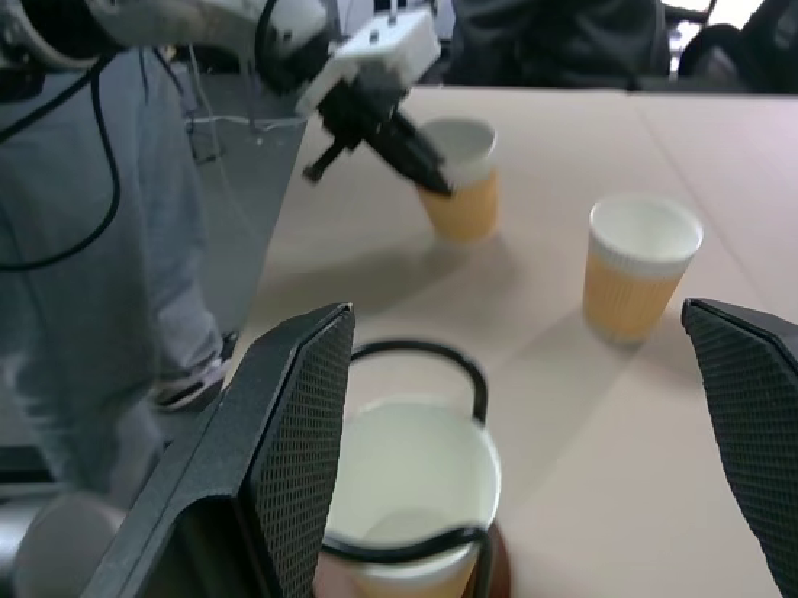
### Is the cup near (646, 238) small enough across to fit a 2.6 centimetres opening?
no

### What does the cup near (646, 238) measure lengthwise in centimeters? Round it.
around 10 centimetres

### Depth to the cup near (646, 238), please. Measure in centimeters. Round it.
around 40 centimetres

